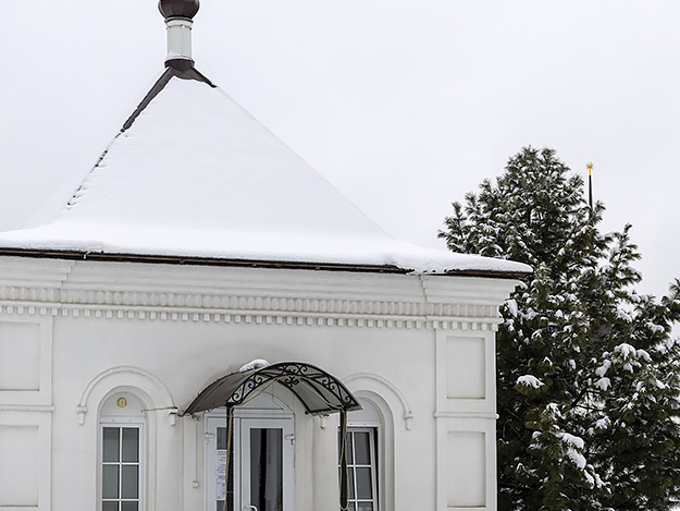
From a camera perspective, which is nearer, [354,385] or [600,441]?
[354,385]

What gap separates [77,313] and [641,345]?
976 cm

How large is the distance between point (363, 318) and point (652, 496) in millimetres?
6332

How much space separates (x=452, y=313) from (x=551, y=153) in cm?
657

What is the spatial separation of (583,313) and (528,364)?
3.46 ft

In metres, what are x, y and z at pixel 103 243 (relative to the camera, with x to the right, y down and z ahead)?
(-2.41, -0.13, 13.81)

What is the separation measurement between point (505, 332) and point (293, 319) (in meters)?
5.85

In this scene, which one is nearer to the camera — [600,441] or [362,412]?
[362,412]

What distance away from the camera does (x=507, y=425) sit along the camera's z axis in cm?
1961

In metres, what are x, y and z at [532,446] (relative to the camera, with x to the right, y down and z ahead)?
(2.60, 2.59, 18.63)

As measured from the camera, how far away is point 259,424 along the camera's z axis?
1471cm

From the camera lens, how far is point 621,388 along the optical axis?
19757mm

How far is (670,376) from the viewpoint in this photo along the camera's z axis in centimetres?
2031

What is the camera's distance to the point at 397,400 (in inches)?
602

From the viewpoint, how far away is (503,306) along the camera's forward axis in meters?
19.9

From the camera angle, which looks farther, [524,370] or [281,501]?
[524,370]

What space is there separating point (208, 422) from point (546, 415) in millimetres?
5973

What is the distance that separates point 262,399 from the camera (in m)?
14.7

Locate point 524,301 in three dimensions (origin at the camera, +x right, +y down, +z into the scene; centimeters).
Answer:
(266, 67, 2001)

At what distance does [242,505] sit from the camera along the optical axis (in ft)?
47.3

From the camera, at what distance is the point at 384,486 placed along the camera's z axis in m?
15.1
